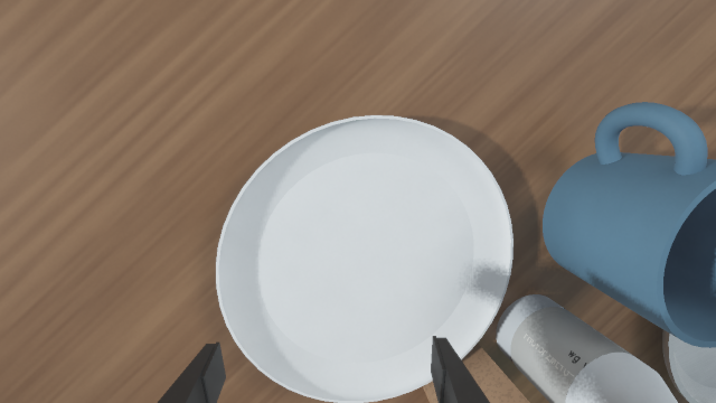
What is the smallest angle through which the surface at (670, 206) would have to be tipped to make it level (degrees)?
89°
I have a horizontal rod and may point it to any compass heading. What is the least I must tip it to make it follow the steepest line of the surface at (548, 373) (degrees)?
90°
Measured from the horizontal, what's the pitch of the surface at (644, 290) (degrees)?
89°
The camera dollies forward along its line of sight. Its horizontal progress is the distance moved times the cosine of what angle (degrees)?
72°
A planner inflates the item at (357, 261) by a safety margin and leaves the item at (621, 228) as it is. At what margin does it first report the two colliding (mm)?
25 millimeters
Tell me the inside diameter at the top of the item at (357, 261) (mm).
145 millimeters
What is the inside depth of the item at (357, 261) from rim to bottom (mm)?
9 millimeters
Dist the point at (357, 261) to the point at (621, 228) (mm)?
117 millimeters
